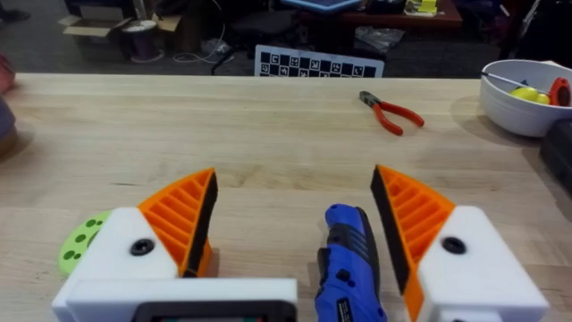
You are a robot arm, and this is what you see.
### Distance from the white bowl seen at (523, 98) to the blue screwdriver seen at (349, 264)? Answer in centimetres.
36.9 cm

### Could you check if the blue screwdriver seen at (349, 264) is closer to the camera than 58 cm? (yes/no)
Yes

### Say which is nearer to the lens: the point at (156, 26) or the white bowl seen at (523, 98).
The white bowl seen at (523, 98)

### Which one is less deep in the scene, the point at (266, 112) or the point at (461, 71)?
The point at (266, 112)

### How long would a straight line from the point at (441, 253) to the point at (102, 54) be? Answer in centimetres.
365.8 cm

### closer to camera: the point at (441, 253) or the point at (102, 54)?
The point at (441, 253)

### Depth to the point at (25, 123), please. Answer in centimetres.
53.0 cm

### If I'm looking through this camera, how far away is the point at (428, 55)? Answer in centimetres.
300.0 cm

